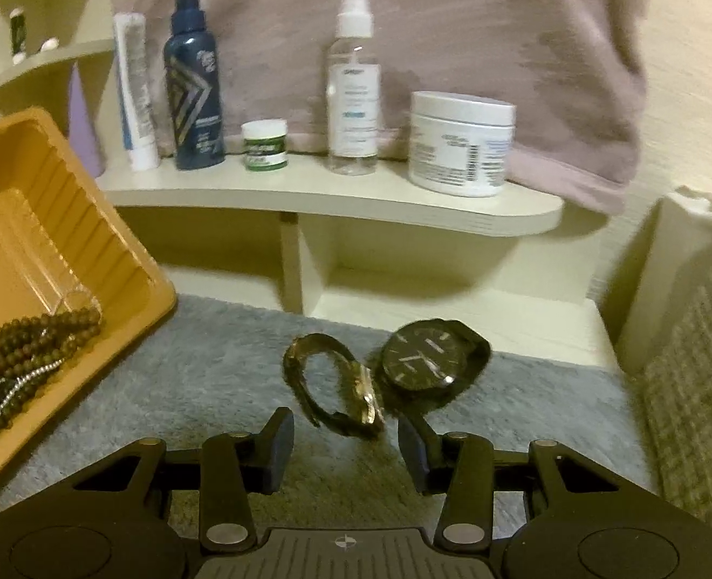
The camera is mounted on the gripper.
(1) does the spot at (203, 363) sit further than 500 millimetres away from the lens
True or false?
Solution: false
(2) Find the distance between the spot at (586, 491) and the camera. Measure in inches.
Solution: About 2.6 inches.
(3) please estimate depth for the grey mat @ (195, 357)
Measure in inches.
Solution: Roughly 9.6 inches from the viewpoint.
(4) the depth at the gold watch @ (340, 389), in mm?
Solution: Approximately 225 millimetres.
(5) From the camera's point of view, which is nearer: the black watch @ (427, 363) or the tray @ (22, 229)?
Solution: The nearer one is the black watch.
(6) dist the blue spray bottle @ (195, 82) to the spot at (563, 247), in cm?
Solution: 31.3 centimetres
